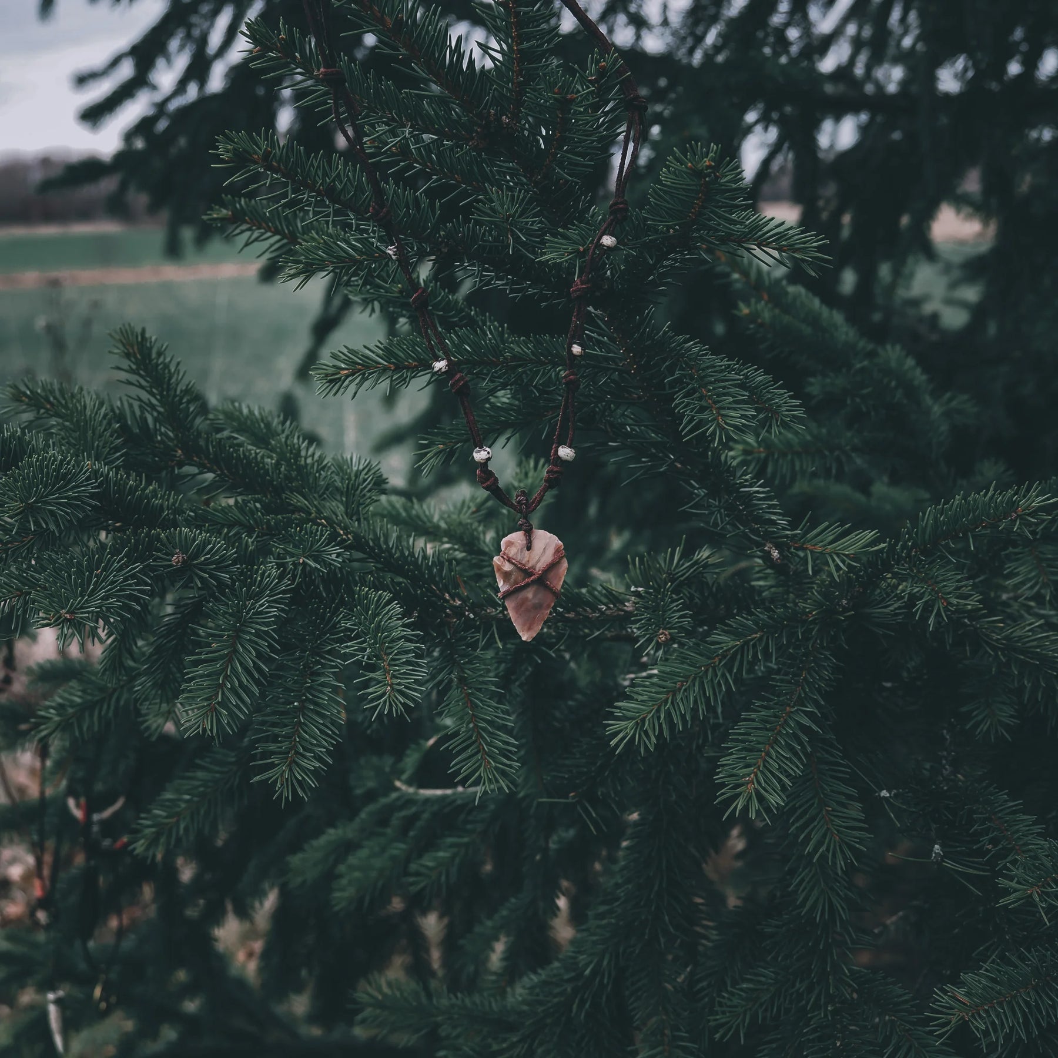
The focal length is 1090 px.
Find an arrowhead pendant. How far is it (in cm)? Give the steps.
Pixel: (530, 578)
Opposite edges: (526, 640), (533, 530)
Size in the image = √((533 - 526)² + (640 - 530)²) = 110 px
Actual size ≈ 3.5 cm
Depth = focal length × actual size / size in the image = 1090 × 3.5 / 110 = 34.7 cm
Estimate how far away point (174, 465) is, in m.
0.402
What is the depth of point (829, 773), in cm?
35.0
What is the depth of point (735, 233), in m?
0.314
